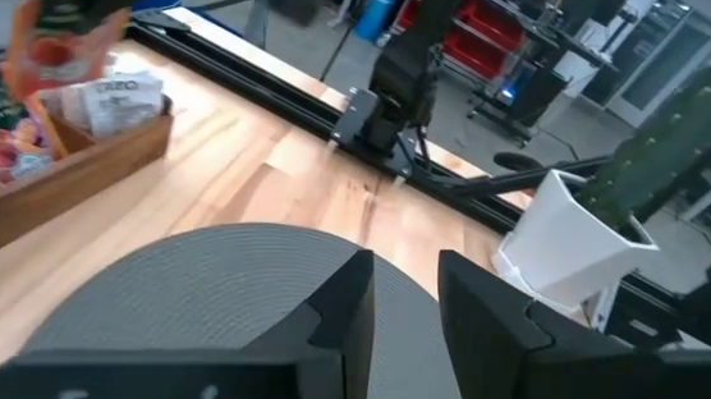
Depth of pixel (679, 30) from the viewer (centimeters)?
418.1 centimeters
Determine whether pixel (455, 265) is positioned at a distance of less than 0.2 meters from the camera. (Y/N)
Y
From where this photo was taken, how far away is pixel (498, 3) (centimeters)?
373.3 centimeters
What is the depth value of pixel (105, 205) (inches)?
13.9 inches
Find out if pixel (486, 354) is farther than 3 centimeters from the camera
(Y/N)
Y
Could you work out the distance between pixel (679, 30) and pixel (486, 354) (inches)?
221.4 inches
